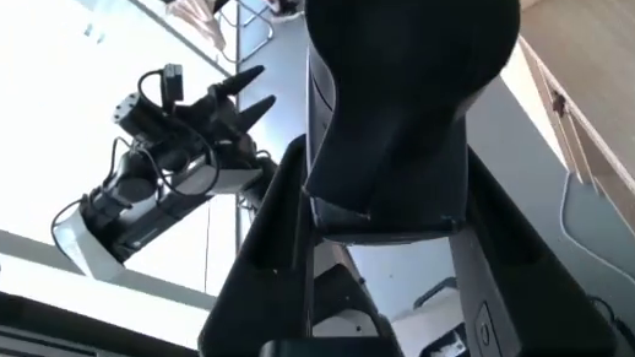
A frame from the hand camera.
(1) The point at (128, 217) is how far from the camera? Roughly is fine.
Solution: 65 cm
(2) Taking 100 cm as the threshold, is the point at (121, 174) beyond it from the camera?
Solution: no
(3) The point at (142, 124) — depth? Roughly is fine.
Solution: 56 cm
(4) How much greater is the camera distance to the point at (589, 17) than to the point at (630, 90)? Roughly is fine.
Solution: 9 cm
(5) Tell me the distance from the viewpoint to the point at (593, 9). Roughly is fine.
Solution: 60 cm
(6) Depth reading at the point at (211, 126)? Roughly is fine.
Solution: 59 cm
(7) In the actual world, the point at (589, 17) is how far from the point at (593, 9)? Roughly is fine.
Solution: 2 cm
